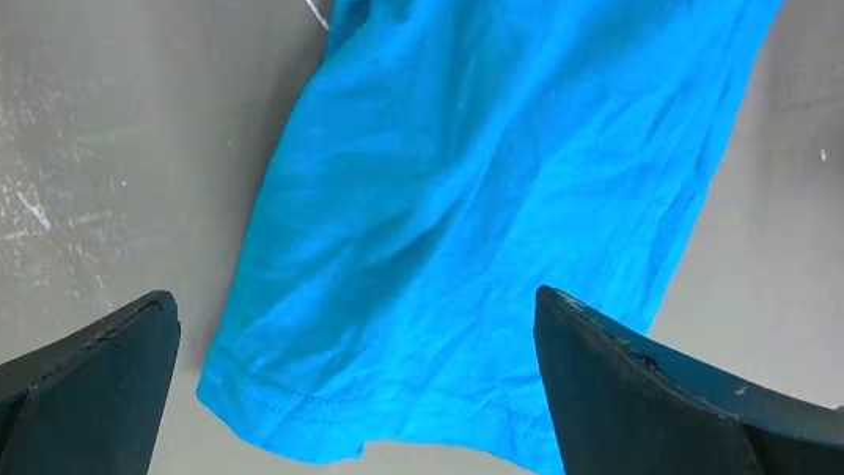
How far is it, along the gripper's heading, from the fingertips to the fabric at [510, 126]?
Something like 6.5 centimeters.
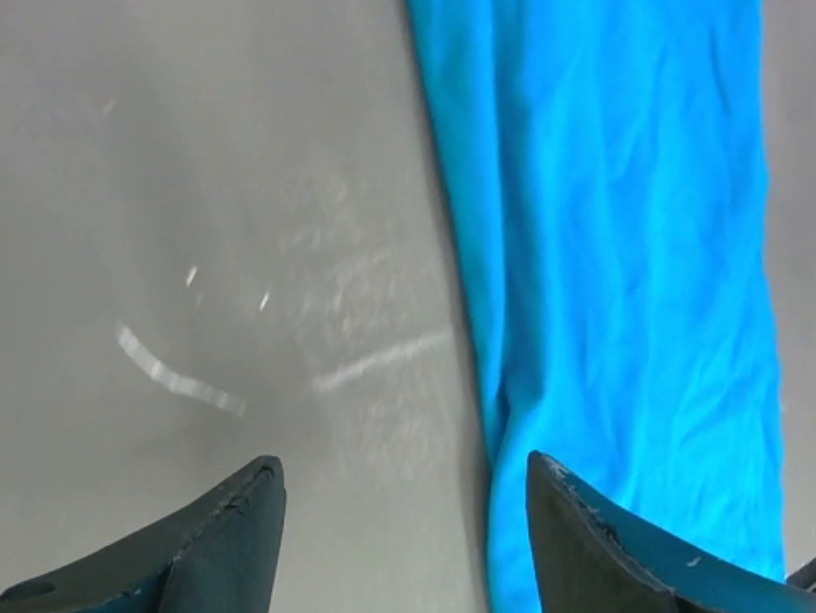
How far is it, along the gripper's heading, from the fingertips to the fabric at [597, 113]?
Something like 12.0 centimeters.
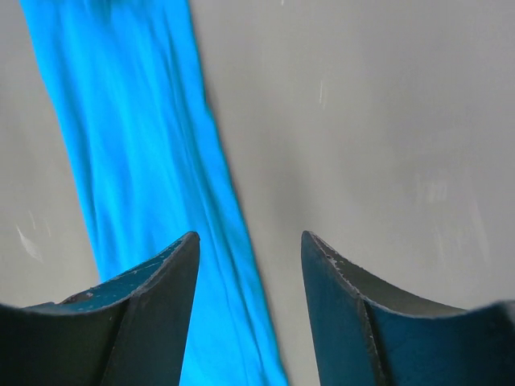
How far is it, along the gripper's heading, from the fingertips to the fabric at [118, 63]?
Something like 18.4 centimeters.
